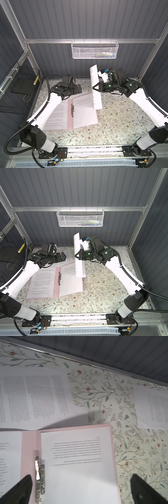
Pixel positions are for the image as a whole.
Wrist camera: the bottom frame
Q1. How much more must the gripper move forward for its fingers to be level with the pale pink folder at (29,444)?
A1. 0.181 metres.

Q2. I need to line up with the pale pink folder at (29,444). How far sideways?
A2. Left 0.151 metres.

